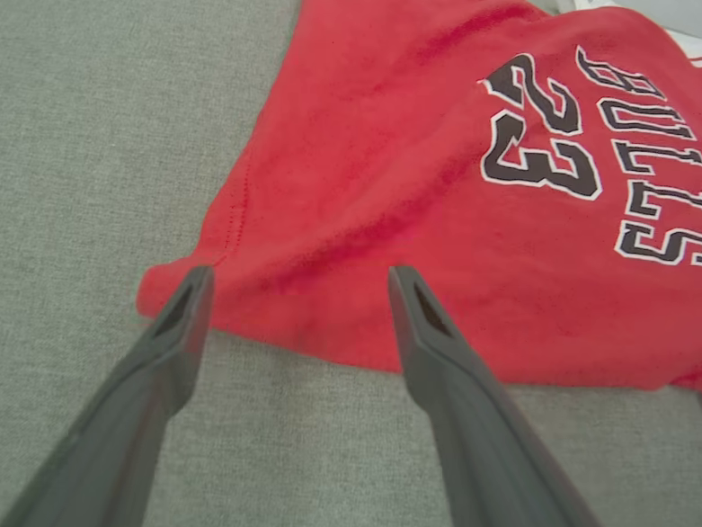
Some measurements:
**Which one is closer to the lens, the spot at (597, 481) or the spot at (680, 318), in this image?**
The spot at (597, 481)

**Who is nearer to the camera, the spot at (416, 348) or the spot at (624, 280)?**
The spot at (416, 348)

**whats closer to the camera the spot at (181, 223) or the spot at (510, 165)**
The spot at (181, 223)

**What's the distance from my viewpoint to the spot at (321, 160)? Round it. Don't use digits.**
Twenty centimetres

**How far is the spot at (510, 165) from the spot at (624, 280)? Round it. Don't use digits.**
Eight centimetres

